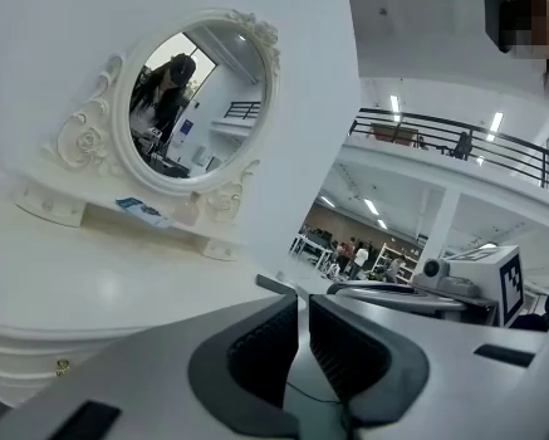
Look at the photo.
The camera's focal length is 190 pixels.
How far from the camera would you say point column 264, row 57 is? Tell me briefly.
=> Roughly 57.4cm from the viewpoint.
How far from the camera would you say point column 465, row 64 is? Tell me briefly.
=> Roughly 200.3cm from the viewpoint.
How far from the camera would you say point column 194, row 213 is? Tell me briefly.
=> Roughly 60.1cm from the viewpoint.
How far from the camera would you say point column 230, row 228 is? Tell me briefly.
=> Roughly 81.9cm from the viewpoint.
How far from the camera would you say point column 372, row 126 is? Tell me briefly.
=> Roughly 308.6cm from the viewpoint.
How far from the camera would you say point column 457, row 102 is? Tell me briefly.
=> Roughly 270.6cm from the viewpoint.
What's the depth to point column 298, row 74? Tell me briefly.
=> Its depth is about 69.4cm.
Point column 264, row 57 and point column 457, row 102: distance? Tell me briefly.
=> That's roughly 532.5cm.
